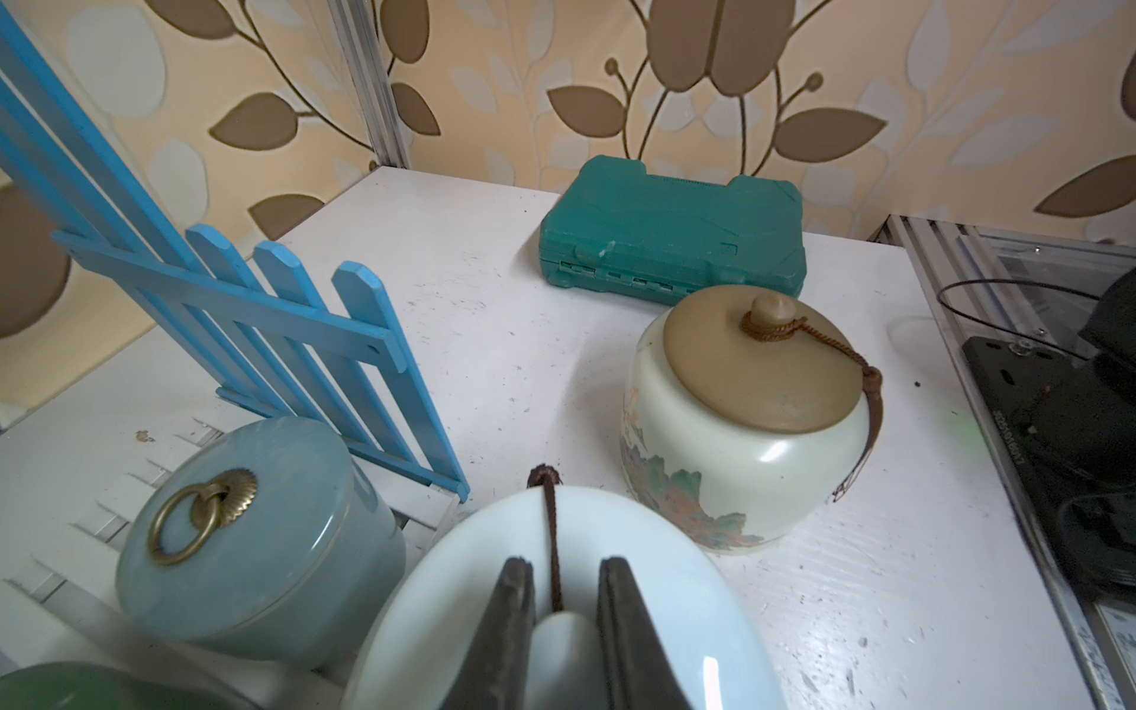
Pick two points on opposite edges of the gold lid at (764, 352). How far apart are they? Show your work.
Physical size: about 6.3 cm
Edge pixels: (739, 423), (785, 295)
Size in the image = sqrt((785 - 739)^2 + (423 - 295)^2) = 136 px
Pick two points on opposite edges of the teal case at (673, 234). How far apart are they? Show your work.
Physical size: about 23.7 cm
Edge pixels: (545, 217), (804, 253)
Size in the image = sqrt((804 - 545)^2 + (253 - 217)^2) = 261 px
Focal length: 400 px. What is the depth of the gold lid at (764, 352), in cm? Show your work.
Depth = focal length * physical size / size in the image = 400 * 6.3 / 136 = 18.5 cm
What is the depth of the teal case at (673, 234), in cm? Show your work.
Depth = focal length * physical size / size in the image = 400 * 23.7 / 261 = 36.3 cm
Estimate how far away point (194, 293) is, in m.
0.191
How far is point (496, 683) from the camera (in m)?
0.054
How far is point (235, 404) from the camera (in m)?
0.298
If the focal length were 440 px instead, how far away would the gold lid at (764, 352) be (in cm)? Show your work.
Depth = focal length * physical size / size in the image = 440 * 6.3 / 136 = 20.4 cm
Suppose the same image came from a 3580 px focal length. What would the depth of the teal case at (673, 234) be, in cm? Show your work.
Depth = focal length * physical size / size in the image = 3580 * 23.7 / 261 = 325.1 cm
